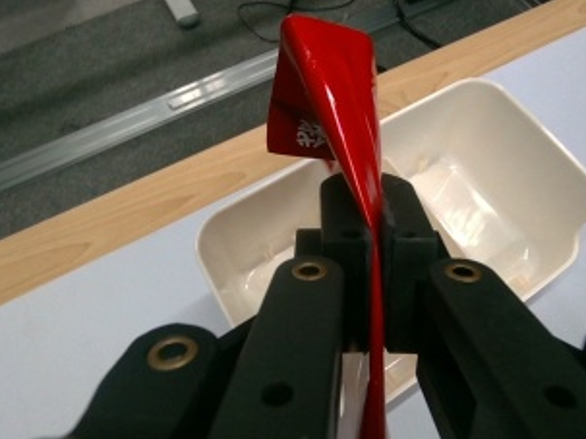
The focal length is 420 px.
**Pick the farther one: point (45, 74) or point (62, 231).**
Point (45, 74).

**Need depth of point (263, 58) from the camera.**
About 1.32m.

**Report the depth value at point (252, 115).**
About 1.23m.

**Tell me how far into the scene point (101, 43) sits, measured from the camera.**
About 1.36m.

